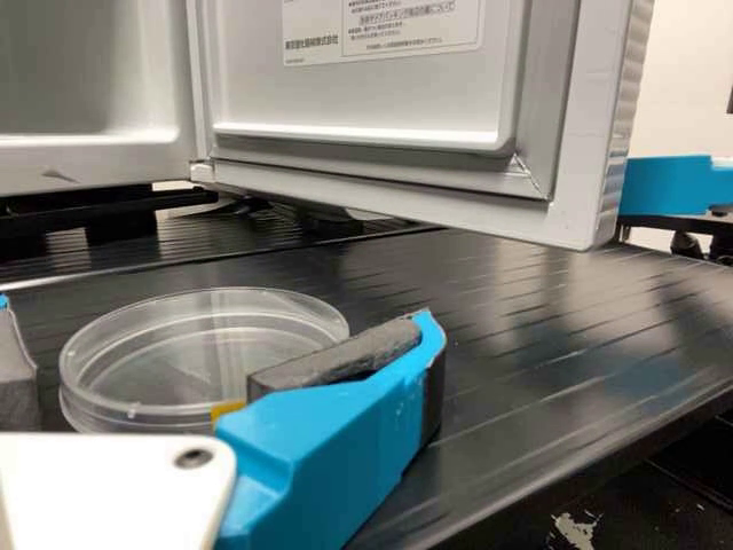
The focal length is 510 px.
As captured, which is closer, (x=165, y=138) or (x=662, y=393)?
(x=662, y=393)

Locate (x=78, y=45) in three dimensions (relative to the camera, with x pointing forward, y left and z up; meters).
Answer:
(0.476, 0.261, 0.208)

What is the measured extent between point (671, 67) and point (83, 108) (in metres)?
1.02

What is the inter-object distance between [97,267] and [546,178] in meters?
0.27

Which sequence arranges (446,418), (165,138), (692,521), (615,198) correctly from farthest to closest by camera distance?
1. (165,138)
2. (692,521)
3. (615,198)
4. (446,418)

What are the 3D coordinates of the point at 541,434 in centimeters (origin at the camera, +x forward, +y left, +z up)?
(15.6, -5.4, -4.9)

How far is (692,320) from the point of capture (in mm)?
250

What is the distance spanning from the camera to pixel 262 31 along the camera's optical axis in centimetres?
34.3

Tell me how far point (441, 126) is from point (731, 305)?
0.587ft

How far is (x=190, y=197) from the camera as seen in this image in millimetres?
451

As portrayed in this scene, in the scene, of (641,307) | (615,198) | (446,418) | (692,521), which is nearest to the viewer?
(446,418)

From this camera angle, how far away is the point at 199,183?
45.6cm

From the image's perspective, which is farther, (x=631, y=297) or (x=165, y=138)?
(x=165, y=138)

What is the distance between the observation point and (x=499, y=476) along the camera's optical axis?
0.455 ft

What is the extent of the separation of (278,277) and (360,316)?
0.08 metres

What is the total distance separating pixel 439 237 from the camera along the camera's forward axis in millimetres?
411

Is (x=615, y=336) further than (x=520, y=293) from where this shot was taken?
No

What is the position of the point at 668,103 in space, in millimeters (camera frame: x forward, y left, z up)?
(1003, -593, 325)

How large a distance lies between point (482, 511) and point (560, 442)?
40mm

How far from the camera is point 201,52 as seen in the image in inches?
15.71

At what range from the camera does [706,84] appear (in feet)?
3.16

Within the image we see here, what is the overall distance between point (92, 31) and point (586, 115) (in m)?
0.44

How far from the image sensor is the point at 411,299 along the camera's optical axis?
0.889ft
